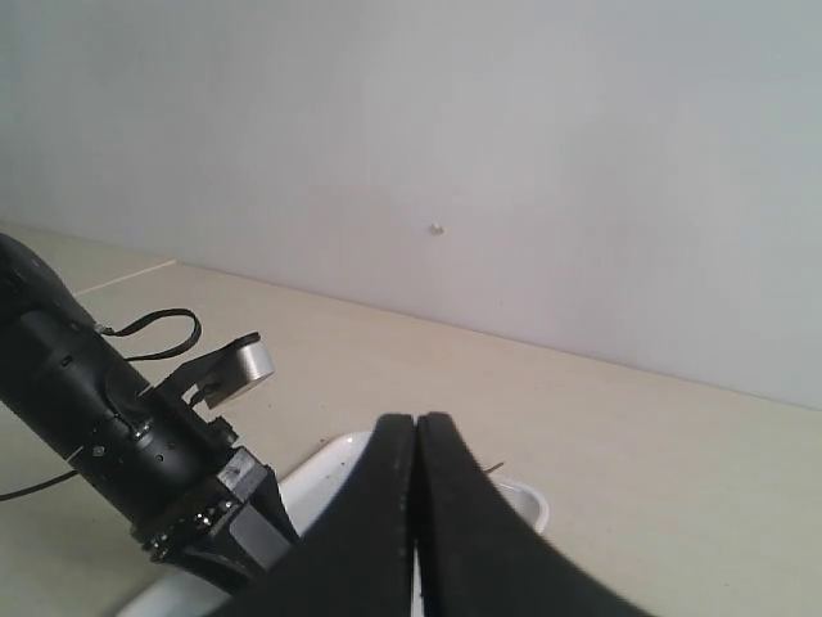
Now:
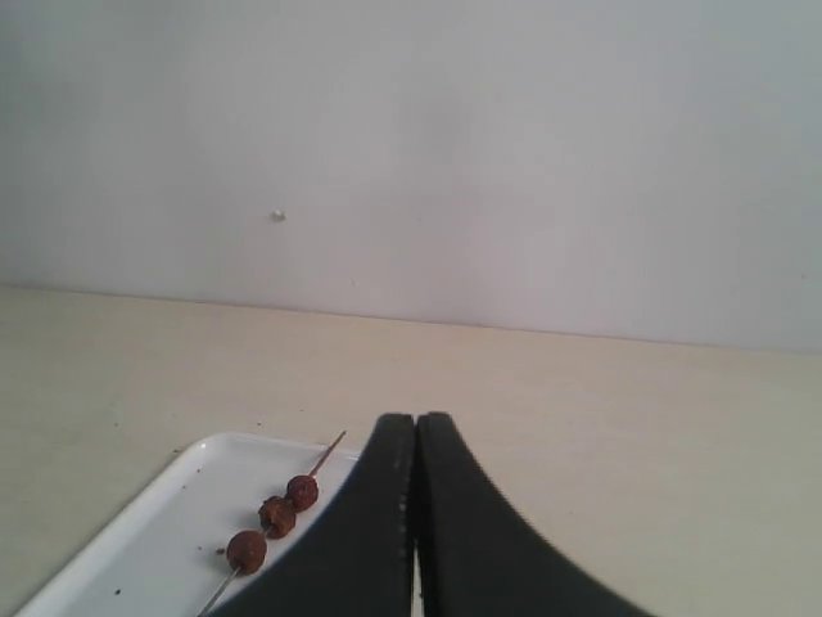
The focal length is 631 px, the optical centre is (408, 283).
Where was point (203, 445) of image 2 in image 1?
[349, 439]
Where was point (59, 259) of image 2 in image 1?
[233, 246]
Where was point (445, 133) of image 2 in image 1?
[623, 164]
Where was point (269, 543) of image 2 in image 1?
hidden
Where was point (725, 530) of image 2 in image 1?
out of view
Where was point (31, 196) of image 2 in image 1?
[218, 186]
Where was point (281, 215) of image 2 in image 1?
[440, 229]
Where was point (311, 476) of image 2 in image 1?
hidden
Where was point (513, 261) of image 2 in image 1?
[679, 305]
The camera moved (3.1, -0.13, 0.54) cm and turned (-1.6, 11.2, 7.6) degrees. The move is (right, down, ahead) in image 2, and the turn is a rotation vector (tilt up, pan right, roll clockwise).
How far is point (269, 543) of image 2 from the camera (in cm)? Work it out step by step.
In image 1: hidden, so can't triangulate
Depth by eye: about 44.3 cm
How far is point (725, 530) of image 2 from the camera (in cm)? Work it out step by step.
In image 1: out of view, so can't triangulate
Depth by eye: about 42.2 cm
